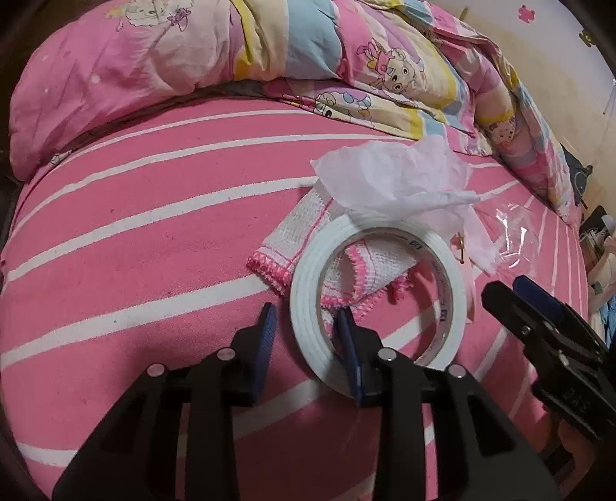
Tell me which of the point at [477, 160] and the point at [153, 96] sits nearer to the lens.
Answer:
the point at [153, 96]
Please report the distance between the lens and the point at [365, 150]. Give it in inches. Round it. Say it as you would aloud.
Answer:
five inches
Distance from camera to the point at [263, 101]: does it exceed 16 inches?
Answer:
no
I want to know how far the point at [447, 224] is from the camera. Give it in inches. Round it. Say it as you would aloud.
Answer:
five inches
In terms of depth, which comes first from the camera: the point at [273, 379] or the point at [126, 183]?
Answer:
the point at [273, 379]
